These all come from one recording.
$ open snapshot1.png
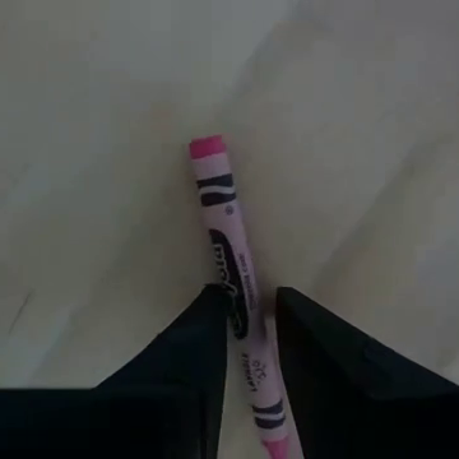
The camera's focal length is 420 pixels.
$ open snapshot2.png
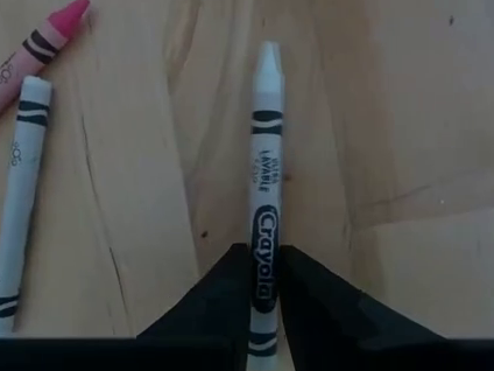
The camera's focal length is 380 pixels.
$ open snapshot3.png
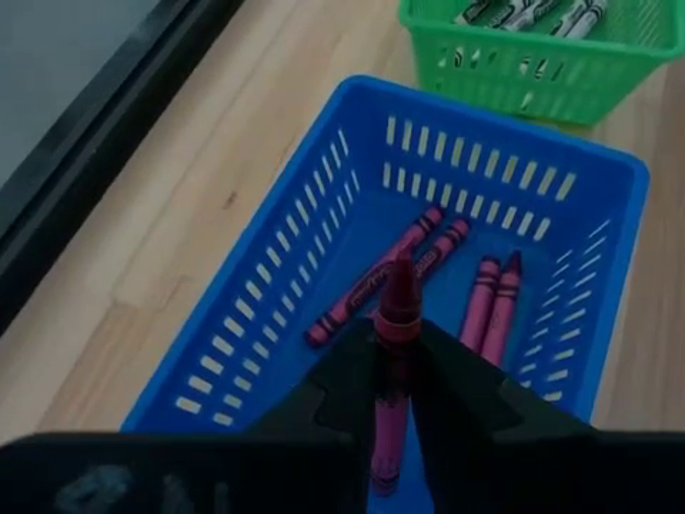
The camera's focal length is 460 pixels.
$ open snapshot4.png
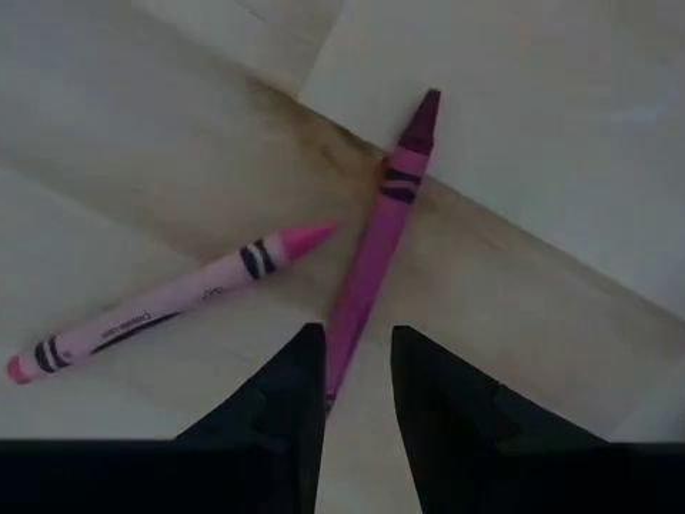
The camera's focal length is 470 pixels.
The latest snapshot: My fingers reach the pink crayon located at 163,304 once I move 2 in left, 0 in up and 0 in forward.
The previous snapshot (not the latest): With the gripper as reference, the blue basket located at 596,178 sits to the right.
